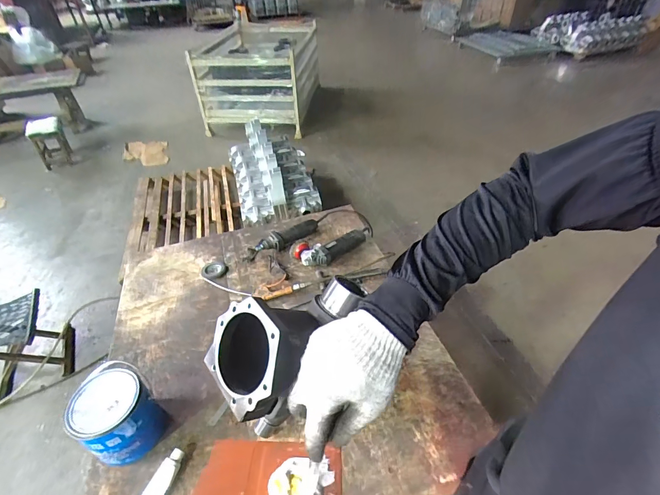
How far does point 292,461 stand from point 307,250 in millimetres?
880

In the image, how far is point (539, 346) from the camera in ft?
4.96

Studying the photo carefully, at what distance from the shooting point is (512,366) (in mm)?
1484

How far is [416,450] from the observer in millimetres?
816

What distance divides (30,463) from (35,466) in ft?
0.08

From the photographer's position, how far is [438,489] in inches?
29.68

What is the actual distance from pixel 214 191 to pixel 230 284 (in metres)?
1.65

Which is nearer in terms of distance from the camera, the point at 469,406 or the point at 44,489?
the point at 469,406

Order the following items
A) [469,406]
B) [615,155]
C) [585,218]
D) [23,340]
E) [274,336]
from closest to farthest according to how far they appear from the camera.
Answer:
[615,155]
[585,218]
[274,336]
[469,406]
[23,340]

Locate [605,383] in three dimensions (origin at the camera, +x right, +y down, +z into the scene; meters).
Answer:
(0.198, 0.097, 0.253)

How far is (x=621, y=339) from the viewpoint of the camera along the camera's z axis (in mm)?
248

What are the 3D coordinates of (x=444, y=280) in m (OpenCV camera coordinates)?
(0.109, 0.031, 0.333)

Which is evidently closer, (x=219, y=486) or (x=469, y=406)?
(x=219, y=486)

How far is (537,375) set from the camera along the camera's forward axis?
4.734ft

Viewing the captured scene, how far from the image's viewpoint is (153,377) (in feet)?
3.23

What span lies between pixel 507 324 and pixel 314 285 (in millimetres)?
957

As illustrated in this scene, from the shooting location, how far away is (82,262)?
83.45 inches

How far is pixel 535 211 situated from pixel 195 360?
967 millimetres

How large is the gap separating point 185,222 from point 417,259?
2352mm

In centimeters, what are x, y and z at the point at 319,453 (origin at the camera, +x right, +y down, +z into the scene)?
(-1.0, 20.3, 34.6)

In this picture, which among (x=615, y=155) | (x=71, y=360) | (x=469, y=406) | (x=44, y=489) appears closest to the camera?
(x=615, y=155)

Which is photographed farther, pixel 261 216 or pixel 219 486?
pixel 261 216

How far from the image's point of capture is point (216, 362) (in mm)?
678
